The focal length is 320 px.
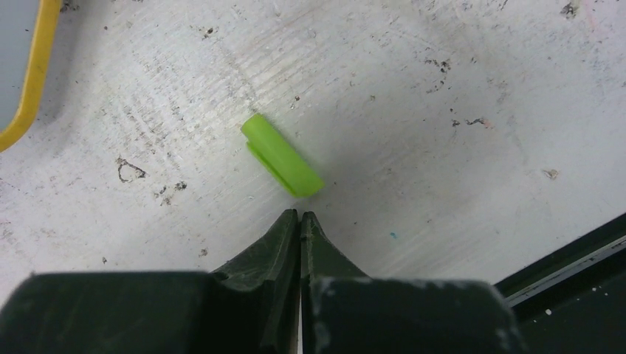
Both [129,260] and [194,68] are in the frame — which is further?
[129,260]

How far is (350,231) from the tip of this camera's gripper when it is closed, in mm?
25

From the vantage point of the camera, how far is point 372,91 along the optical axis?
0.456ft

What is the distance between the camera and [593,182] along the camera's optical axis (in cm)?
14.8

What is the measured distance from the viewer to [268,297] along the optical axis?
0.07 meters

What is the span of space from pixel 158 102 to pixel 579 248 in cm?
21.3

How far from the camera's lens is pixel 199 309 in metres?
0.04

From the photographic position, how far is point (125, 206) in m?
0.15

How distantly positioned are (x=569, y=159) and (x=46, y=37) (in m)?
0.22

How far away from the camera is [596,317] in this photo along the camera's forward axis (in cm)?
16.4

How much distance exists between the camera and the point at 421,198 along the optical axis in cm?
15.0

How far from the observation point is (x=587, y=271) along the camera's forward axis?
16.0 cm

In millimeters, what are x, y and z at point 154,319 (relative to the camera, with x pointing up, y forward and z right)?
(-14, 31, -15)

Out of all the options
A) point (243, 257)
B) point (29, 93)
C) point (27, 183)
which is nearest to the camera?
point (243, 257)

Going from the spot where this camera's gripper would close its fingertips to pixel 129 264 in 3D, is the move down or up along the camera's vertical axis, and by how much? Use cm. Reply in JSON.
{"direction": "down", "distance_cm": 2.5}

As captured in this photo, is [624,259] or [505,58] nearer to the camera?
[505,58]

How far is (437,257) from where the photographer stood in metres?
0.16

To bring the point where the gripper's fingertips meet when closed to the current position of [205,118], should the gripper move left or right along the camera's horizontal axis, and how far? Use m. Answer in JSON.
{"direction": "left", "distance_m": 0.042}

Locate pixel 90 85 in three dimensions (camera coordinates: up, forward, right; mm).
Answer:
(42, 139, -97)

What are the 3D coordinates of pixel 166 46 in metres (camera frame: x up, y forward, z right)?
(0.057, 0.135, -0.062)

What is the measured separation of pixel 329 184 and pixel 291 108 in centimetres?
3.9

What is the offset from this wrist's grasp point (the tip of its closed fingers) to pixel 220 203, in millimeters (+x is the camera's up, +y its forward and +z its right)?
(6, 1, -38)

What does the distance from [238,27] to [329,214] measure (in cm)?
9.1

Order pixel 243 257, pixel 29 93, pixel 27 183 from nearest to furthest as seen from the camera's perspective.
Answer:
pixel 243 257, pixel 29 93, pixel 27 183

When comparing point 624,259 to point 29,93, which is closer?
point 29,93

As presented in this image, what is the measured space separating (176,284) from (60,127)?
0.499ft
